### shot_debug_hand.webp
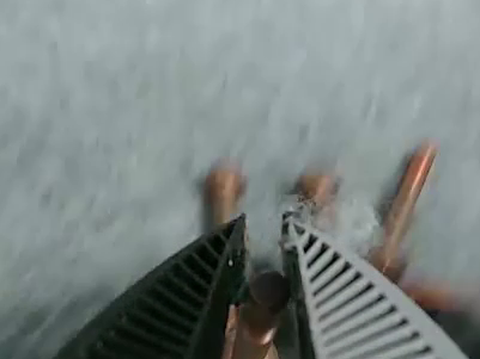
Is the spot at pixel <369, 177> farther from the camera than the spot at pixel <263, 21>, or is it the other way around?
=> spot at pixel <263, 21>
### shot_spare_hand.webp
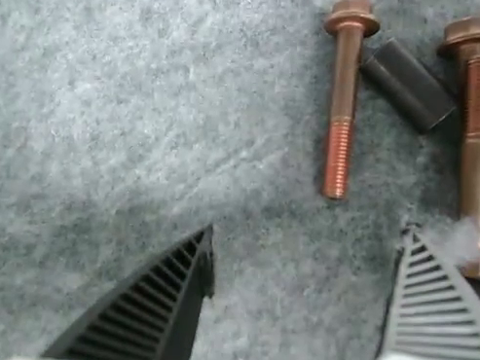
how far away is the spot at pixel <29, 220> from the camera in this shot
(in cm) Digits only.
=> 17.0
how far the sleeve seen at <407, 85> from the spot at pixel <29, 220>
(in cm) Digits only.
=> 15.1
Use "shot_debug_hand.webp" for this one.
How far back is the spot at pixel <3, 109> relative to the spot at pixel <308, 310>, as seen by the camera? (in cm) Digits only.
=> 20.5
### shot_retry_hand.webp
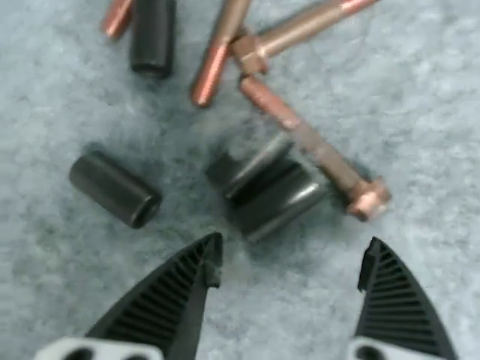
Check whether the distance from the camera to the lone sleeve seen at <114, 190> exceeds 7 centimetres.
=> yes
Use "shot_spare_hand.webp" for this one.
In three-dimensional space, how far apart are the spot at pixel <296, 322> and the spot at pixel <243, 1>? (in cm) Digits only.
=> 12.7
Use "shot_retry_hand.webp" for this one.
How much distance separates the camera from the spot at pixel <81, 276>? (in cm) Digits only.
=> 14.5
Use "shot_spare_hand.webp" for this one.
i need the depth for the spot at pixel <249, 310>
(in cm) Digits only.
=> 15.9
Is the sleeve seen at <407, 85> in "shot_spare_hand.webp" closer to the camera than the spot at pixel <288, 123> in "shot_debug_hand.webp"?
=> yes
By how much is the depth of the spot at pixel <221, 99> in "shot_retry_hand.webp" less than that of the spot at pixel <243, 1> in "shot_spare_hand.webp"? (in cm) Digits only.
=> 3.6
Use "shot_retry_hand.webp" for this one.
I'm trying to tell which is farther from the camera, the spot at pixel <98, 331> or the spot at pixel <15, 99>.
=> spot at pixel <15, 99>
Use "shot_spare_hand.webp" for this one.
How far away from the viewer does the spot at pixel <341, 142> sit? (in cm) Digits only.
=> 15.9
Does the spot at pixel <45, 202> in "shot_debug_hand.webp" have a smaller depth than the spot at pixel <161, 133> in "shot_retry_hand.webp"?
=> no
